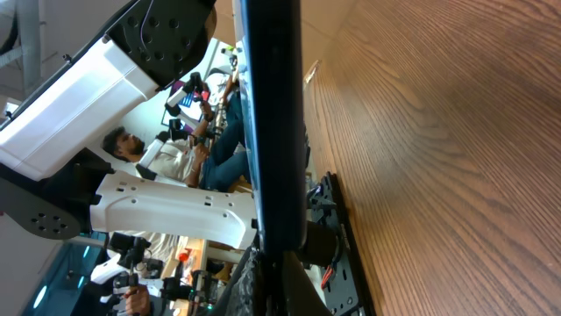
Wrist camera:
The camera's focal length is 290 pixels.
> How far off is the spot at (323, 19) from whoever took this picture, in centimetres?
76.1 cm
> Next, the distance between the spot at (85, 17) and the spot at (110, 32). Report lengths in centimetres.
371.0 cm
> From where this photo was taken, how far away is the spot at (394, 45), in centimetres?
51.7 cm
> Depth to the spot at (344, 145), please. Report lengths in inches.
22.1 in
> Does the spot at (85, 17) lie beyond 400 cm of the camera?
no
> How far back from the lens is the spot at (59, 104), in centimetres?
23.9 cm
